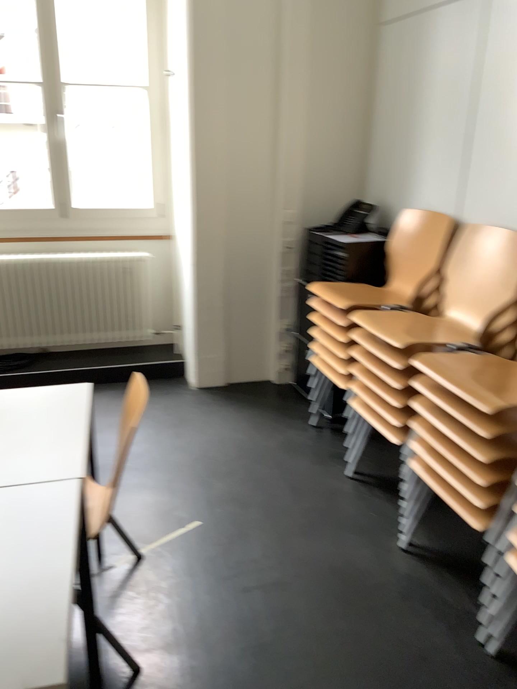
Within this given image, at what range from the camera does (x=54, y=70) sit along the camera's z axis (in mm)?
3371

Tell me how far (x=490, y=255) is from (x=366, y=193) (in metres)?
1.40

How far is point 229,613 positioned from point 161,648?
258 mm

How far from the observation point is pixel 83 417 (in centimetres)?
176

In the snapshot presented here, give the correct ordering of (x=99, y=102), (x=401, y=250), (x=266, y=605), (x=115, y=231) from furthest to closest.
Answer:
(x=115, y=231)
(x=99, y=102)
(x=401, y=250)
(x=266, y=605)

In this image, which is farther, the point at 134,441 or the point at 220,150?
the point at 220,150

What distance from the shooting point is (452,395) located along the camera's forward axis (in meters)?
1.88

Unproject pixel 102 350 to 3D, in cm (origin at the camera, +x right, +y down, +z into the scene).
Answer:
(-104, 9, 385)

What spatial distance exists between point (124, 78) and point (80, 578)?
296 cm

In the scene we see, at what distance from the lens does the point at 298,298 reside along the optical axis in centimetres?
347

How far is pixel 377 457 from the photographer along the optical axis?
271 cm

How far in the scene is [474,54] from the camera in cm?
245

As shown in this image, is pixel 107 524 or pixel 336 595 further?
pixel 107 524

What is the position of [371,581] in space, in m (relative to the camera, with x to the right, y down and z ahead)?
(0.43, 0.92, 2.15)

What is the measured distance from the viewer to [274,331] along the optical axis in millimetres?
3713

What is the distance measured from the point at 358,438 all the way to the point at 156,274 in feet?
6.33

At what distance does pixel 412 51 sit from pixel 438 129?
0.45m

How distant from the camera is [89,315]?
3.82 m

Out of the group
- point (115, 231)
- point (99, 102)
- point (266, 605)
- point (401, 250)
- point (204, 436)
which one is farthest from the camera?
point (115, 231)

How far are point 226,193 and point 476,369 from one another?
1.98 m

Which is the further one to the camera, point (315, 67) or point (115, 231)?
point (115, 231)

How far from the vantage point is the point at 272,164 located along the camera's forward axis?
335cm

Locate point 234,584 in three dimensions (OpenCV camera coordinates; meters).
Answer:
(-0.09, 0.91, 2.11)
